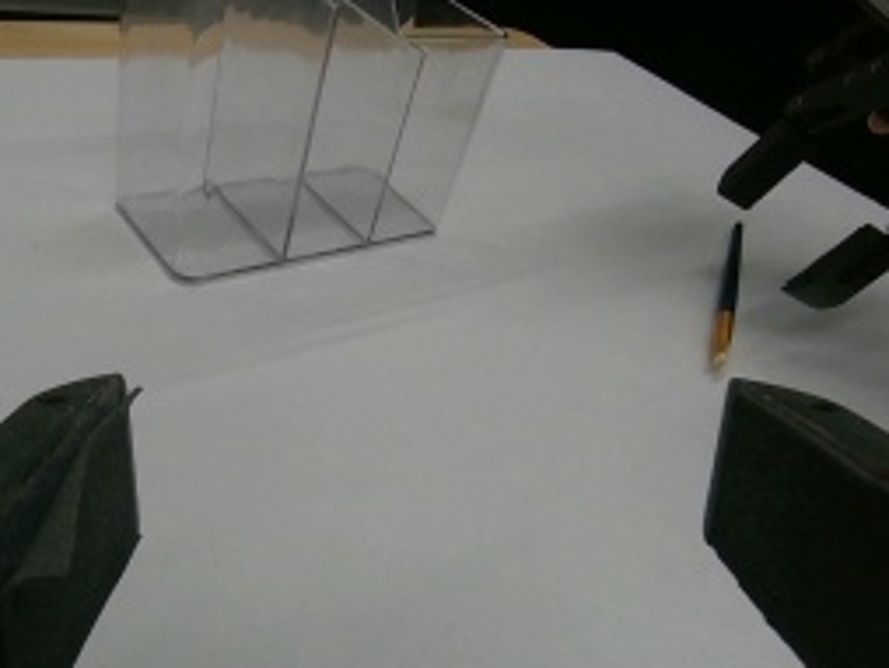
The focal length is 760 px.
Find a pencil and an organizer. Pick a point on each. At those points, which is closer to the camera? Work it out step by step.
Pencil: at (736, 236), depth ≈ 40.1 cm
Organizer: at (306, 71), depth ≈ 23.2 cm
Depths: 23.2 < 40.1
Closer: organizer
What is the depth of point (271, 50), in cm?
22.0
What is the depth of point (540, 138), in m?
0.451
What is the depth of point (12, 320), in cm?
23.0
